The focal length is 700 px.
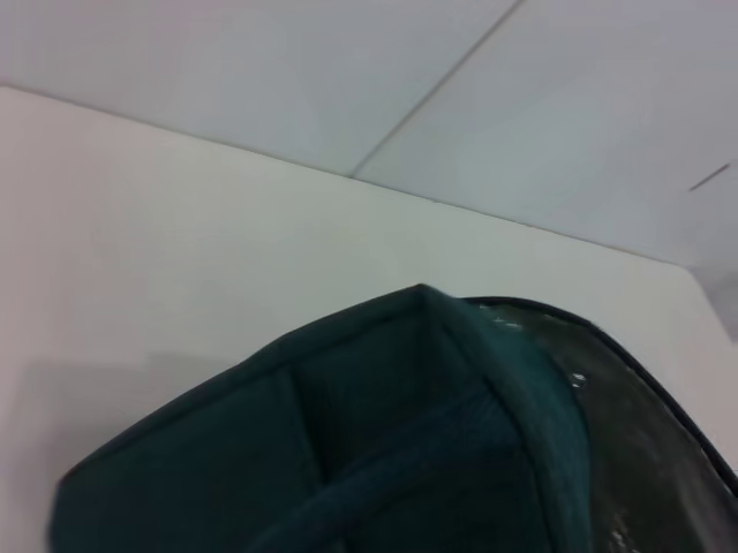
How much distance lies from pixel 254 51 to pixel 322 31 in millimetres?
41

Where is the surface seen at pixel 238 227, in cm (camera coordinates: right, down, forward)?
(-7.6, -3.2, 43.3)

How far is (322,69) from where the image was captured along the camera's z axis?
0.433m

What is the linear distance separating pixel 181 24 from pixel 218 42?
0.023 m

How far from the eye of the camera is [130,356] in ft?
1.104

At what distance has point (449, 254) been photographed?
0.579 meters

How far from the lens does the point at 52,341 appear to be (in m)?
0.315

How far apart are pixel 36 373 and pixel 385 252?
27.6 centimetres

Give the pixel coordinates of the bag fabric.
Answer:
[403,438]

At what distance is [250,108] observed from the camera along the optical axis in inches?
17.53

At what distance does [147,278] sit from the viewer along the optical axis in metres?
0.368

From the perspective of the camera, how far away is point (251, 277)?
0.418 meters

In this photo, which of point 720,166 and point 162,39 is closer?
point 162,39

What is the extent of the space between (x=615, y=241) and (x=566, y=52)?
1.175ft

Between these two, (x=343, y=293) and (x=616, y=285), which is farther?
(x=616, y=285)

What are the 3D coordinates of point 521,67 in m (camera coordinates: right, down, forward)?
(0.108, -0.145, 0.480)

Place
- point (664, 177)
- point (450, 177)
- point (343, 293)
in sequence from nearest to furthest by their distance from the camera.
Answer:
point (343, 293), point (450, 177), point (664, 177)

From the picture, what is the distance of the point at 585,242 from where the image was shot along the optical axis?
768 mm
